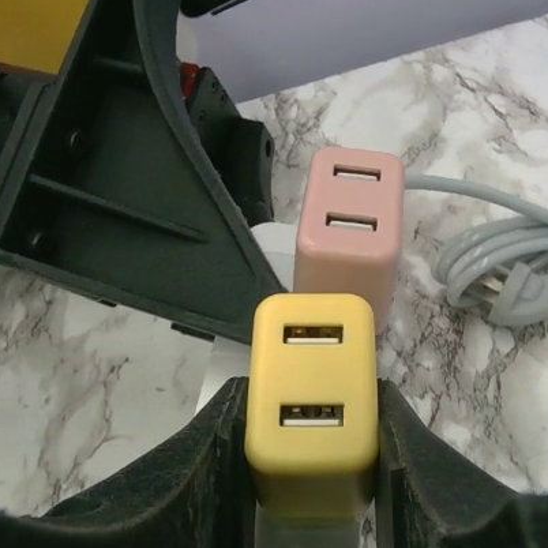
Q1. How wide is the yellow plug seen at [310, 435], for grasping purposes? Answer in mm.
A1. roughly 25 mm

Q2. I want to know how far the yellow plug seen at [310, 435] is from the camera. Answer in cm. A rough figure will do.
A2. The depth is 11 cm.

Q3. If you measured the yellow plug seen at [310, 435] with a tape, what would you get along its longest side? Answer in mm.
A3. Roughly 49 mm.

